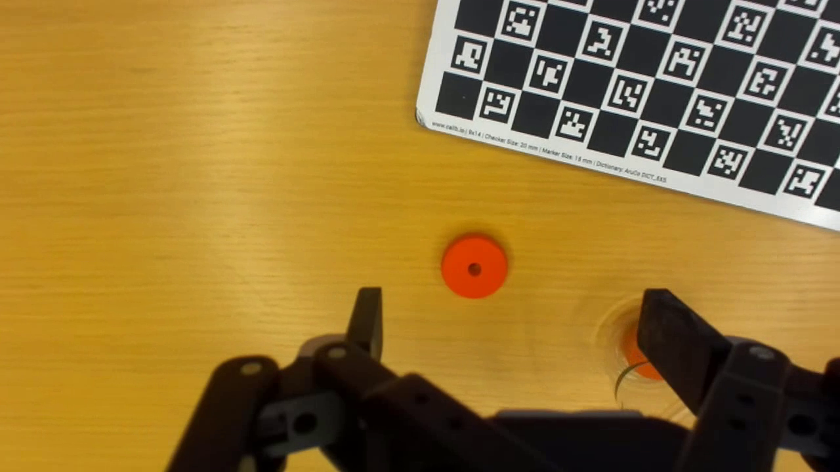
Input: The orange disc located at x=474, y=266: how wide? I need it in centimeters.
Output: 3.6 cm.
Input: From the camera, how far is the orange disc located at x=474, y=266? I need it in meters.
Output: 0.272 m.
